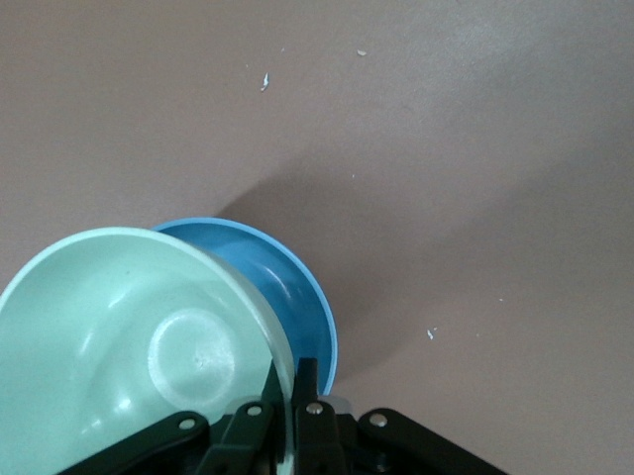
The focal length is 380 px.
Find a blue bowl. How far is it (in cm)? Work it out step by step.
Position in the image: (273, 269)
Edges: (200, 218), (337, 353)
Size in pixels = sqrt((337 - 200)**2 + (353 - 218)**2) = 192 px
Physical size ~ 10.5 cm
Depth = focal length * physical size / size in pixels = 380 * 10.5 / 192 = 20.8 cm
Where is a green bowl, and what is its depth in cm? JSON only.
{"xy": [131, 329], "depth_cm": 19.4}
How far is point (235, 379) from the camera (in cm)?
19.6
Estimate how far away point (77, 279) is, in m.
0.166
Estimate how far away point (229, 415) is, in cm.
12.2
